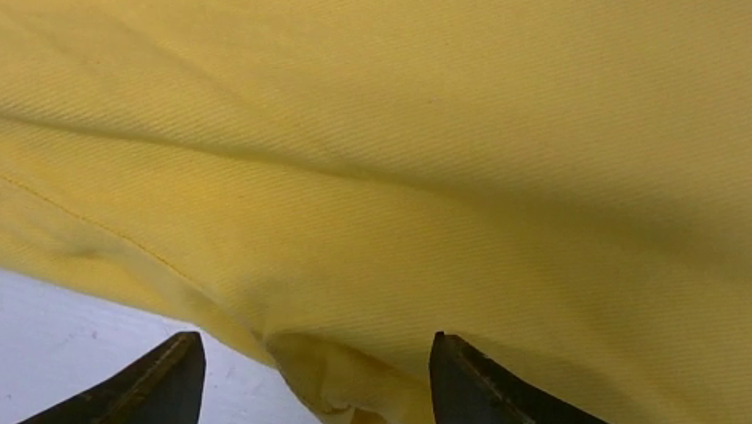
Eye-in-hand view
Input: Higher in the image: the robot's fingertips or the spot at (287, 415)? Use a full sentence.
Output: In the image, the robot's fingertips appear higher than the spot at (287, 415).
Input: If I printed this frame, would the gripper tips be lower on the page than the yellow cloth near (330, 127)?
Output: Yes.
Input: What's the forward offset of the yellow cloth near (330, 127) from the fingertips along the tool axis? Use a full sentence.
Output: The yellow cloth near (330, 127) lies ahead of the gripper tips, along the gripper axis, by 55 mm.
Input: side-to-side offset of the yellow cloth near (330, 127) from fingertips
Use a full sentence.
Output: Measured sideways from the fingers, the position of the yellow cloth near (330, 127) is 4 mm right.
